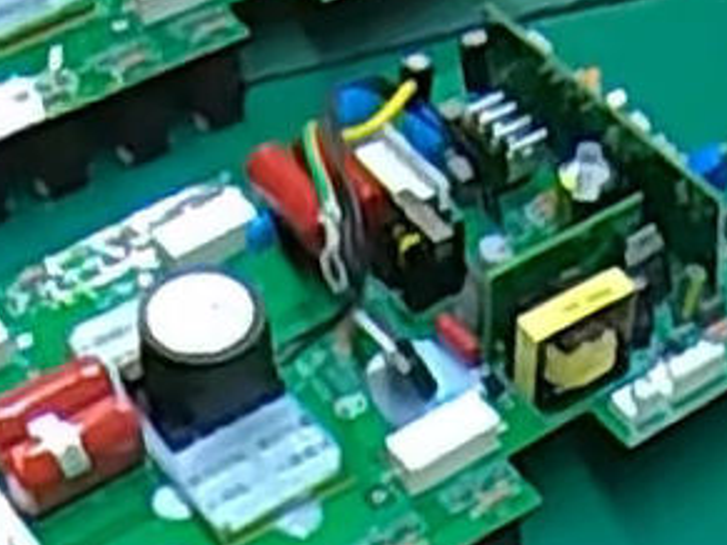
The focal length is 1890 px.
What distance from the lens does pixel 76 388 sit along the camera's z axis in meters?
0.37

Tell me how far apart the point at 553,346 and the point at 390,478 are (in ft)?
0.14

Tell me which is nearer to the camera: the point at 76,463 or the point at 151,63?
the point at 76,463

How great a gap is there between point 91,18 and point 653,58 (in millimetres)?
151

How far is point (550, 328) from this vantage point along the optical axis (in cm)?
38.1

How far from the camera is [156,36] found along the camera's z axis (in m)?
0.48

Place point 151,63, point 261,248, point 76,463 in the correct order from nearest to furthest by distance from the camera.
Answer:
1. point 76,463
2. point 261,248
3. point 151,63

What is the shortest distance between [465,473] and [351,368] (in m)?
0.04

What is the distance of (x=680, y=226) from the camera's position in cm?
40.0

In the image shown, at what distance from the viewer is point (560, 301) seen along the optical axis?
0.38 meters

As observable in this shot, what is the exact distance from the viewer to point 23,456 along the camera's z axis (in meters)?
0.36

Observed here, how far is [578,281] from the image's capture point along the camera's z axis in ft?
1.27

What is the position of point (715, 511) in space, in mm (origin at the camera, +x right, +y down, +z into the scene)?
(76, 52, 403)

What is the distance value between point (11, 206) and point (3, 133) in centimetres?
2.2

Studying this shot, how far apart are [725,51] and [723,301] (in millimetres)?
132

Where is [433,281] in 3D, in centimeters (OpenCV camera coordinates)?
(1.5, 0.2, 40.8)

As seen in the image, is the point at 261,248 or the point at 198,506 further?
the point at 261,248

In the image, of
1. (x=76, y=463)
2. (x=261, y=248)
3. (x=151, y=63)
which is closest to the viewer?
(x=76, y=463)

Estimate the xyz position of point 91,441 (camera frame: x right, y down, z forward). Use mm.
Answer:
(-52, 32, 367)

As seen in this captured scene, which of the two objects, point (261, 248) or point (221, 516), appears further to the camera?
point (261, 248)

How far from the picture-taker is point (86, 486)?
0.37 meters

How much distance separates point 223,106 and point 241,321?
130 mm

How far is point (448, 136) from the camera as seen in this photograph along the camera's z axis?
0.43 m
